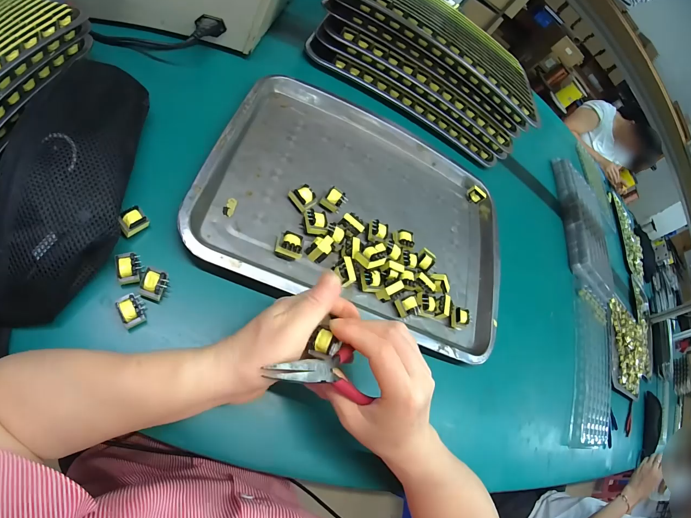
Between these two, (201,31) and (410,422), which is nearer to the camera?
(410,422)

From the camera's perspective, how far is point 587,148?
126.6cm

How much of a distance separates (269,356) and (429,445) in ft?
0.485

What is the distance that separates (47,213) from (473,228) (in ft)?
1.643

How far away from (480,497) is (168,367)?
0.302m

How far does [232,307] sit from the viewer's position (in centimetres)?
27.8

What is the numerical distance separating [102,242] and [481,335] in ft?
1.400

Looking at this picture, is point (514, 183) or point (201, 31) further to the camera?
point (514, 183)

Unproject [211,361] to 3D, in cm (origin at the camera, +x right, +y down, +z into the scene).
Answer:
(-7.9, 6.1, 18.1)

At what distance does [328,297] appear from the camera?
215 millimetres

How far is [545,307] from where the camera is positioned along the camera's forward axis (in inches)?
21.19

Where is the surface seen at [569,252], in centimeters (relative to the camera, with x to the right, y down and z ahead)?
(51.3, -2.3, 63.5)

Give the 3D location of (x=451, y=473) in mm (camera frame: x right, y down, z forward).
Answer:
(97, 178, 231)

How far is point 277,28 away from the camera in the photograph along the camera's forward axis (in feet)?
1.477

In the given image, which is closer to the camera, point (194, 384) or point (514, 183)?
point (194, 384)

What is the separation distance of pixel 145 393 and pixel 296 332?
4.01 inches

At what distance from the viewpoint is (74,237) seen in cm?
18.0

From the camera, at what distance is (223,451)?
0.226m

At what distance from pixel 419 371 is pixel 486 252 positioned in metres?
0.292

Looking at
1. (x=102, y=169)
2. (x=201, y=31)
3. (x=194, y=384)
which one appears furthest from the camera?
(x=201, y=31)

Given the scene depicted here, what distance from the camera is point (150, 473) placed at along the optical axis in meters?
0.265

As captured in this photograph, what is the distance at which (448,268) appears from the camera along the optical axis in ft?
1.369

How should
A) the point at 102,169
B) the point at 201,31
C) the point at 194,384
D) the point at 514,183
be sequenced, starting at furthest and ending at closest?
the point at 514,183
the point at 201,31
the point at 102,169
the point at 194,384
